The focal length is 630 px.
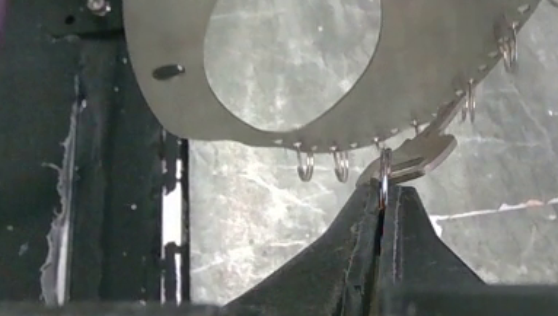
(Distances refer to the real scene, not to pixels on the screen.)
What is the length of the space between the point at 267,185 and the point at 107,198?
8.9cm

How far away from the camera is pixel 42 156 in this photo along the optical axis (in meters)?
0.393

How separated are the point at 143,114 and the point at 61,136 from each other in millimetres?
47

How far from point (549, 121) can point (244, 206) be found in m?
0.174

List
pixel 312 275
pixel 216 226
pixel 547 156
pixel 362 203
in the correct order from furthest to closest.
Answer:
pixel 216 226
pixel 547 156
pixel 362 203
pixel 312 275

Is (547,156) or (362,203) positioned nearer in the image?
(362,203)

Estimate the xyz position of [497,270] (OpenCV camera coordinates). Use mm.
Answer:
(111, 58, 312)

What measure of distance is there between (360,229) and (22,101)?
34.1cm

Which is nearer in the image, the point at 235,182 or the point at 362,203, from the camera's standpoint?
the point at 362,203

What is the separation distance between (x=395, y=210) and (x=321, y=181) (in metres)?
0.229

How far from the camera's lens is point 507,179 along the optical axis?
323mm

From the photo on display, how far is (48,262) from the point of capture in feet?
1.221

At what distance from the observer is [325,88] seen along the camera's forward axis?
0.366 meters

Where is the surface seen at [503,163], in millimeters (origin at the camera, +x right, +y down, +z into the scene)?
(120, 4, 326)

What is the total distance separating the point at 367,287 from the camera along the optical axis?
8.7cm

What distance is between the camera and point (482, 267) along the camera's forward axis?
0.314m

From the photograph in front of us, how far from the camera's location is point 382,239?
0.351ft

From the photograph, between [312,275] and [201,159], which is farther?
[201,159]

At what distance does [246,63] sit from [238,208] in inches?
3.45

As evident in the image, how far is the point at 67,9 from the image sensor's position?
0.417m

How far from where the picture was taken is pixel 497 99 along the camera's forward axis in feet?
1.108

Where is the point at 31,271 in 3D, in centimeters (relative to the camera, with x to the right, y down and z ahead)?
(-12.8, 6.0, 37.3)

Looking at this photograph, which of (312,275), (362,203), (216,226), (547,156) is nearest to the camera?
(312,275)
